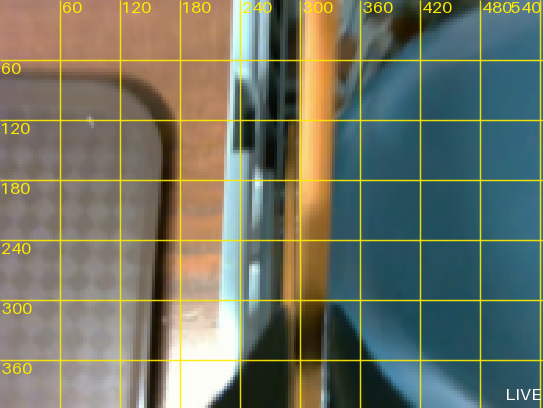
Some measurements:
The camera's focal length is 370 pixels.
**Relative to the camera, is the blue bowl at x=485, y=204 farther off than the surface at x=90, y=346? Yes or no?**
No.

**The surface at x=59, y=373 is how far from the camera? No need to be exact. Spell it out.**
Two hundred thirty-five millimetres.

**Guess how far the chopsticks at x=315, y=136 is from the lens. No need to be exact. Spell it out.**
Eighty-three millimetres.

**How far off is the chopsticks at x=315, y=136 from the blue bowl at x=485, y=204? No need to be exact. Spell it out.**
Seventy-one millimetres.

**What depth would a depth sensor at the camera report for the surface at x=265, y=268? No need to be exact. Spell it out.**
One hundred sixty-five millimetres.

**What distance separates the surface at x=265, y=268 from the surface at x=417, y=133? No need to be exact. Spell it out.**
Eighty-six millimetres.

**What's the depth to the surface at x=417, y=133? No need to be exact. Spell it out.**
One hundred twenty-three millimetres.

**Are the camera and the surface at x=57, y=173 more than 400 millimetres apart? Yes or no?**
No.

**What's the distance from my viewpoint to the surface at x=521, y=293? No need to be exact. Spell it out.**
One hundred thirteen millimetres.

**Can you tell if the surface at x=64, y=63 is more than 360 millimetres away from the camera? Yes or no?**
No.

